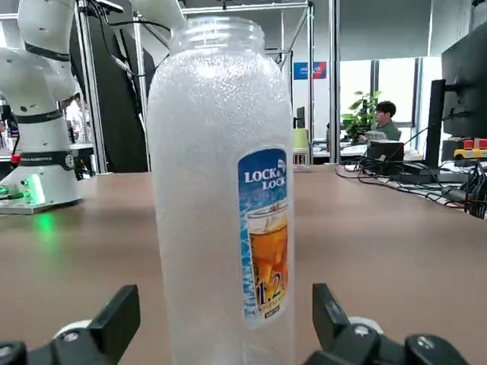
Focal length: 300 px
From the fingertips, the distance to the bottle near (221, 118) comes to 88 millimeters.
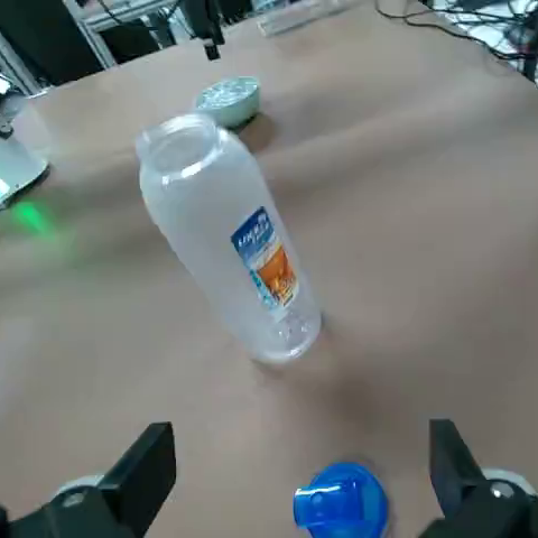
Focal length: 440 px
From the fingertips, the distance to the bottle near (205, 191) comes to 194 millimeters.
